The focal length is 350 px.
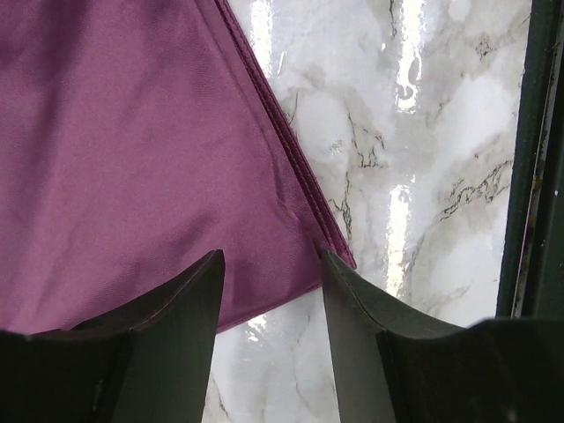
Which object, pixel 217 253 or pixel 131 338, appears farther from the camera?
pixel 217 253

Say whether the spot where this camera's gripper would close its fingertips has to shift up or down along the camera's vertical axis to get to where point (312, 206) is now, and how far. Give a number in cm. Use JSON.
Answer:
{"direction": "up", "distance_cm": 2.3}

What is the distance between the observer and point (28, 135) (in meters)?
0.180

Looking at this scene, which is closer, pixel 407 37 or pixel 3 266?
pixel 407 37

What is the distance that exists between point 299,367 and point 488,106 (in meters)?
0.165

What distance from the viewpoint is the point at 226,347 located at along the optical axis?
19.3 centimetres

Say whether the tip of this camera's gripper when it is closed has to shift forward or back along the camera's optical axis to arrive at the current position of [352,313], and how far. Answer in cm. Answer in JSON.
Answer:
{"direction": "back", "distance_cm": 6.7}

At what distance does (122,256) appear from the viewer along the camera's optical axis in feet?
0.603

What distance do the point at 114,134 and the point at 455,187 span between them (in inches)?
6.87

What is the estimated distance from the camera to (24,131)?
0.591ft

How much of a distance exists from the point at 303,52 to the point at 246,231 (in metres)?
0.093

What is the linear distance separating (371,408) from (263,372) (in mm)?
137

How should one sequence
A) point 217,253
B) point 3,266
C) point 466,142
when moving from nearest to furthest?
1. point 217,253
2. point 466,142
3. point 3,266

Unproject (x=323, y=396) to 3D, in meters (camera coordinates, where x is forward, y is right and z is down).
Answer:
(0.192, 0.022, 0.101)

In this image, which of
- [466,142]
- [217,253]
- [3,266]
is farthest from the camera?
[3,266]

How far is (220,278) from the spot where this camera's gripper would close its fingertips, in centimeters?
2.2

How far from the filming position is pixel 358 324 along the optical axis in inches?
2.96

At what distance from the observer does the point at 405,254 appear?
177 mm

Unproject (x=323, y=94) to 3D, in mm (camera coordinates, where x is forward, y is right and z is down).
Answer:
(169, 19, -59)

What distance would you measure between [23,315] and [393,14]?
9.87 inches

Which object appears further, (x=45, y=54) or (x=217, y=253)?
(x=45, y=54)

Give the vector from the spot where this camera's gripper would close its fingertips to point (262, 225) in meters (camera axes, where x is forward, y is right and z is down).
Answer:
(0.029, -0.005, -0.014)

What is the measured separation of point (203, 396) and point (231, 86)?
5.35 inches

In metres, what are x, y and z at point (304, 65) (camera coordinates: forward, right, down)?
(0.168, 0.010, -0.073)

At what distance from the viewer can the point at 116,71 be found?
172 millimetres

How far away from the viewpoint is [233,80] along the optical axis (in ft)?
0.556

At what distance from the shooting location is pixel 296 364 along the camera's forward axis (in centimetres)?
19.1
